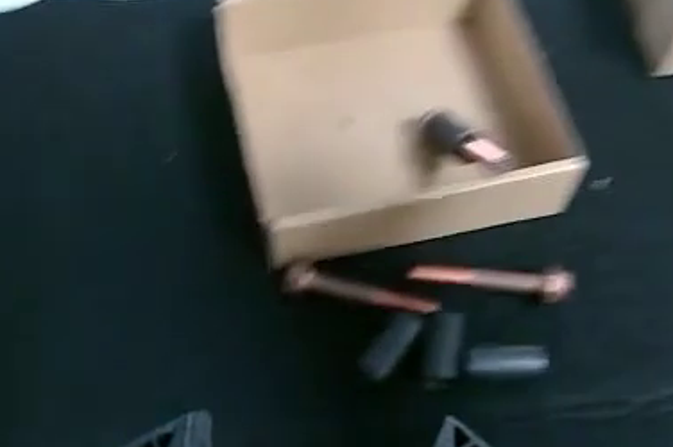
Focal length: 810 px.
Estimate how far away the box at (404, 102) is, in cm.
40.9
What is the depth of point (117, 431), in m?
0.376
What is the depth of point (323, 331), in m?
0.396
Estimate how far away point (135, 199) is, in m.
0.431
